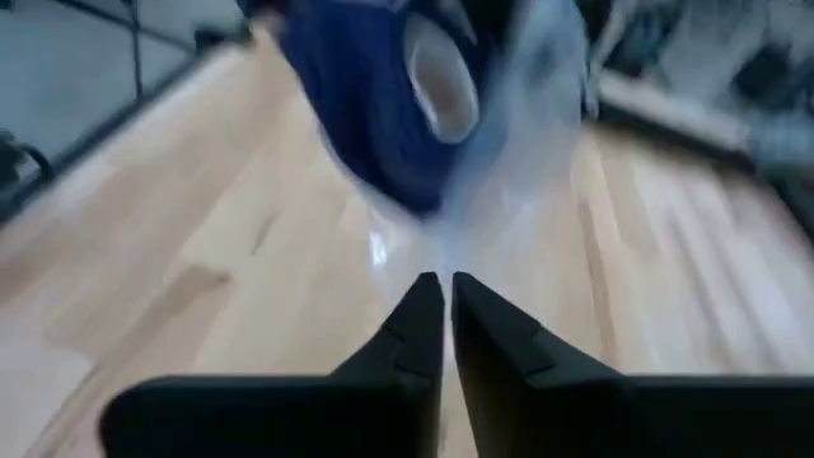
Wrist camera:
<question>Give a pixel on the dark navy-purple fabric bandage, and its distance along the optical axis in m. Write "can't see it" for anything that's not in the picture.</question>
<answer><369, 94>, 0.094 m</answer>
